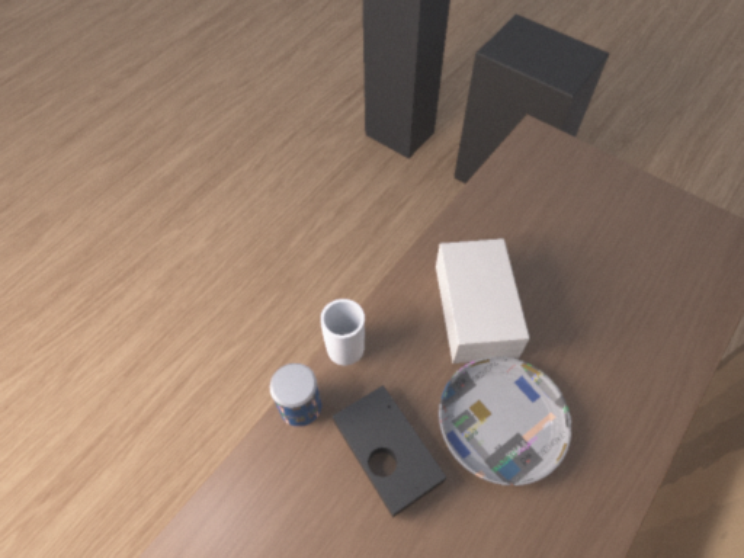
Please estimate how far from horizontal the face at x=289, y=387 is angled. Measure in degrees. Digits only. 0
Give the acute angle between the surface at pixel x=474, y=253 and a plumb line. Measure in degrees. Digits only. 90
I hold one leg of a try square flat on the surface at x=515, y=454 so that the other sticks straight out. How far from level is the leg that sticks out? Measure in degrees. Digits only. 90
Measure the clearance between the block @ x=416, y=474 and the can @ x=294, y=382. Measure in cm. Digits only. 2.8
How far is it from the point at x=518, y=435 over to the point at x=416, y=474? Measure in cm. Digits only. 19.1
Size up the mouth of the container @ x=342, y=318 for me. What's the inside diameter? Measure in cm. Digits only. 6.4
